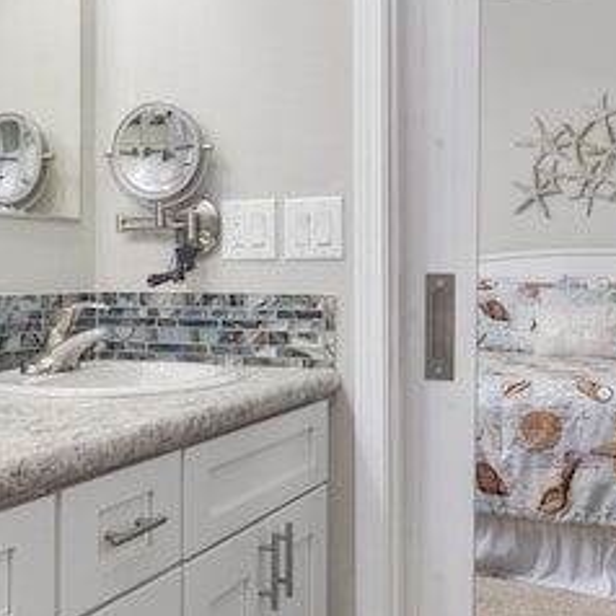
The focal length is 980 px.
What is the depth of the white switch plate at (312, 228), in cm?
197.2
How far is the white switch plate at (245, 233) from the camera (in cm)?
203.9
